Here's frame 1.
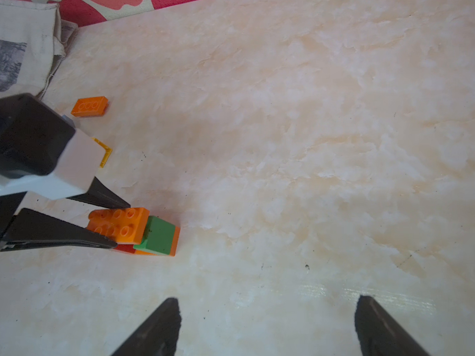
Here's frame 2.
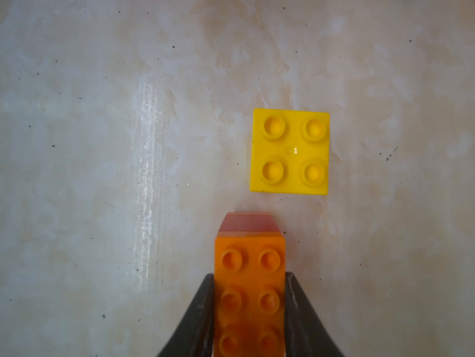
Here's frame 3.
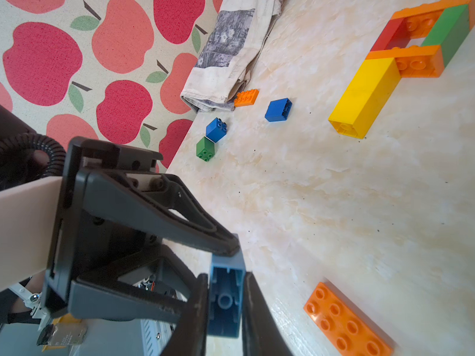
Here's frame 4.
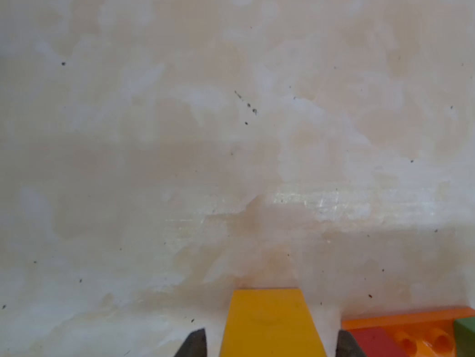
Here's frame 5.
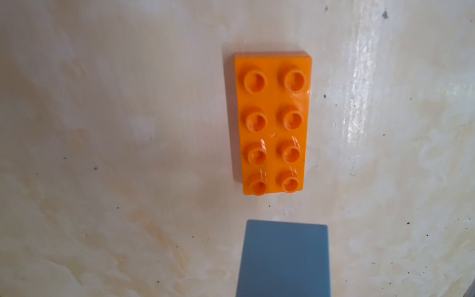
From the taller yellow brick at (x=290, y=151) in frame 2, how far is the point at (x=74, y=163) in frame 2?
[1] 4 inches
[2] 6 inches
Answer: [2] 6 inches
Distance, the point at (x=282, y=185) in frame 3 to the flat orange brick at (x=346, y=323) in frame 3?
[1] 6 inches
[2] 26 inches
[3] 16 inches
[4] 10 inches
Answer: [1] 6 inches
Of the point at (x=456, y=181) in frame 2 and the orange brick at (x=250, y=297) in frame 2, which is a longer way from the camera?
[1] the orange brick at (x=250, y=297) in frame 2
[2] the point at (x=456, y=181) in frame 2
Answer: [2] the point at (x=456, y=181) in frame 2
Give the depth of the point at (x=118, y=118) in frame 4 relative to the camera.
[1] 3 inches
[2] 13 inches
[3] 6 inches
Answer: [3] 6 inches
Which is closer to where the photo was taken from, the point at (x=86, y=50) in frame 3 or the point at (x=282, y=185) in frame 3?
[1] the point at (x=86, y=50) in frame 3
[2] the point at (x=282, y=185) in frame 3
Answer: [2] the point at (x=282, y=185) in frame 3
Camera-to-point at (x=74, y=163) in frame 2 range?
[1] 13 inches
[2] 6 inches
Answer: [2] 6 inches
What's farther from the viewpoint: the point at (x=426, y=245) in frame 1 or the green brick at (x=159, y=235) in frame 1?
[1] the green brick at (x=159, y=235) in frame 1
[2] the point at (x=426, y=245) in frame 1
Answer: [1] the green brick at (x=159, y=235) in frame 1
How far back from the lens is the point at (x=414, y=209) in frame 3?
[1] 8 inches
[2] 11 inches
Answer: [1] 8 inches
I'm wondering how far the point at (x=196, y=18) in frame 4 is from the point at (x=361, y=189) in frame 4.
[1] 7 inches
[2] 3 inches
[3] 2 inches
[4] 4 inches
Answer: [4] 4 inches
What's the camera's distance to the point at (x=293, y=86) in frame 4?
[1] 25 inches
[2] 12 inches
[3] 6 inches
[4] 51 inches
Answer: [3] 6 inches
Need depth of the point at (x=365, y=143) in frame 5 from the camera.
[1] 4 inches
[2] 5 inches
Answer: [2] 5 inches
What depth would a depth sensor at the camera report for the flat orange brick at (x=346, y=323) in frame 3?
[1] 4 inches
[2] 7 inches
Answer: [2] 7 inches
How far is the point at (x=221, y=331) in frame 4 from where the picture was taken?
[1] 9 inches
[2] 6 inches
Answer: [2] 6 inches
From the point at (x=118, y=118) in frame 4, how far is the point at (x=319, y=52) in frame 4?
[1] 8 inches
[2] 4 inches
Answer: [2] 4 inches
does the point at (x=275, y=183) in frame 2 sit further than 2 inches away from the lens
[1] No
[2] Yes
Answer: [2] Yes
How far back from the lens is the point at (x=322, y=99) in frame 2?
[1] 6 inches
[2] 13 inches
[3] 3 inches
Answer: [1] 6 inches
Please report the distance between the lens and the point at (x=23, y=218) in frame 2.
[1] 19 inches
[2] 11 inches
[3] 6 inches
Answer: [3] 6 inches
